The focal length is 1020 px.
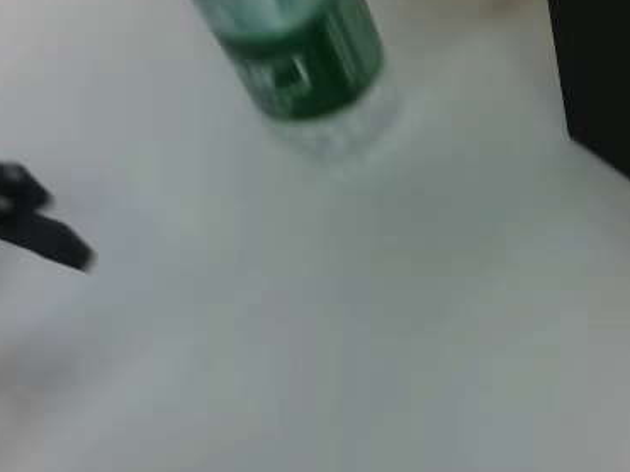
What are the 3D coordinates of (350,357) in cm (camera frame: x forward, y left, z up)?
(37.8, -1.3, -4.5)

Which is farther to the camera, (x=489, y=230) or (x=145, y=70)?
(x=145, y=70)

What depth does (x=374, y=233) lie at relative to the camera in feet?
1.321

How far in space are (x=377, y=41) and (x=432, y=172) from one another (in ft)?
0.185

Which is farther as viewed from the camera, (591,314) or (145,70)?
(145,70)

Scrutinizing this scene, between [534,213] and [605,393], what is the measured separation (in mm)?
77

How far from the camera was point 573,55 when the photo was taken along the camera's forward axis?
0.352 m

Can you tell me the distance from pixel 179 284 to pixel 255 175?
0.056 meters

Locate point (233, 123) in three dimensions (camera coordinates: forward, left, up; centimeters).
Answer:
(45.4, 3.5, 4.9)

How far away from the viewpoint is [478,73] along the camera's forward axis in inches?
16.80

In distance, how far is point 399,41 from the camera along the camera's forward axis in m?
0.449

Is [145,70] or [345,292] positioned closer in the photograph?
[345,292]

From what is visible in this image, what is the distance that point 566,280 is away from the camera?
1.204 feet

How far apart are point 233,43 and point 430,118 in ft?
0.300

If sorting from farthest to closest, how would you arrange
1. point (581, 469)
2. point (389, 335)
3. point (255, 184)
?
point (255, 184)
point (389, 335)
point (581, 469)

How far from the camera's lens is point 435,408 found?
1.173 ft

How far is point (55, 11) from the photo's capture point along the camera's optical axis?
20.68 inches

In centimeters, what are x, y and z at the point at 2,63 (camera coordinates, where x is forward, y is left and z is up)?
(51.8, 15.1, 8.3)

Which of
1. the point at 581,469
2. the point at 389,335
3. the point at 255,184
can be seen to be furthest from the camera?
the point at 255,184

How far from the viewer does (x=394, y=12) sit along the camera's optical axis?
1.502ft

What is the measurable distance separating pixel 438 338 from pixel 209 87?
0.170 meters

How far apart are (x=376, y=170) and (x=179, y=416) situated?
0.125m

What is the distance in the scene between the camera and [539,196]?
0.388 m
